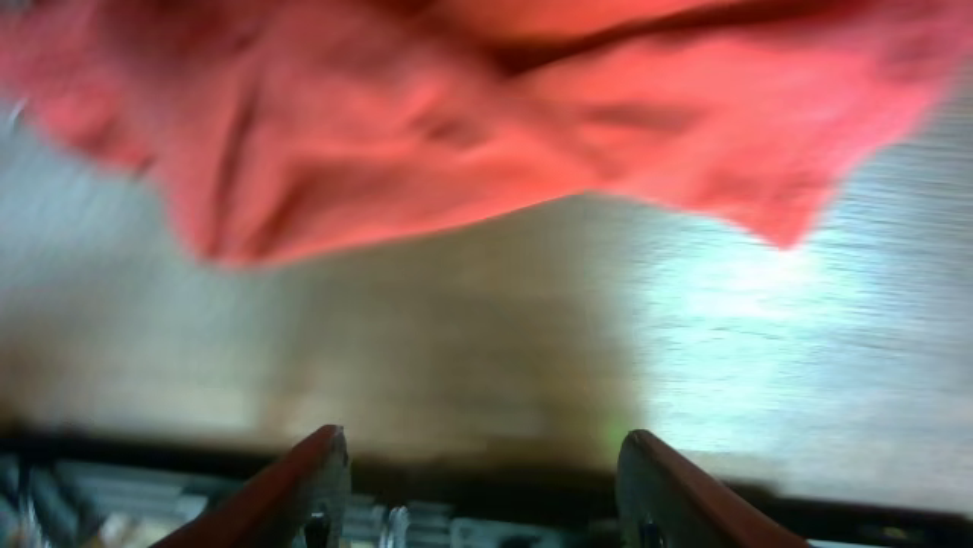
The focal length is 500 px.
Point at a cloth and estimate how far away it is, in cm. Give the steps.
Position in the image: (332, 124)
Endpoints: (46, 133), (905, 133)
Size in the image = 905 - 46 = 859 px
Physical size ≈ 32.0 cm
Distance from the camera = focal length · physical size / size in the image = 500 · 32.0 / 859 = 18.6 cm
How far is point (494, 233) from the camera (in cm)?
20.3
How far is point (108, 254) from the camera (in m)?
0.230
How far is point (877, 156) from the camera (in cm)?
17.0
